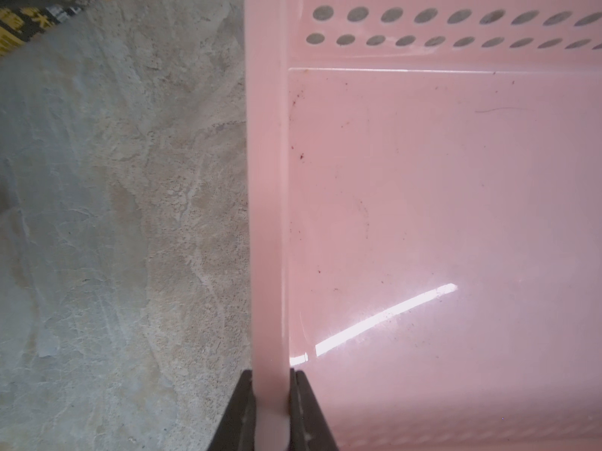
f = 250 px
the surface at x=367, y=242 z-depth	152 mm
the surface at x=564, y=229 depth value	159 mm
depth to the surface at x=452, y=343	159 mm
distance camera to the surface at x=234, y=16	134 mm
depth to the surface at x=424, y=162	151 mm
